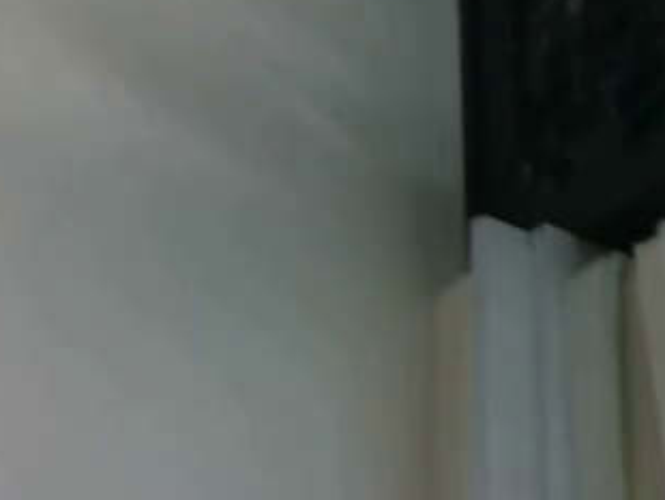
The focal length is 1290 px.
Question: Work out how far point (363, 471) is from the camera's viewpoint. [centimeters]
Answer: It's about 35.6 centimeters away.

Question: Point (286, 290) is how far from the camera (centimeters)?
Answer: About 37.0 centimeters.

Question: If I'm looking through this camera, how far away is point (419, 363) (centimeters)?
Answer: Close to 38.6 centimeters.

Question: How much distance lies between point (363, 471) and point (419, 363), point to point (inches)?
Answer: ~1.7 inches

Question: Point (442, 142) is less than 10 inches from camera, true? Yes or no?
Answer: No

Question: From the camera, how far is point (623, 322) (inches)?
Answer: Maybe 13.5 inches.

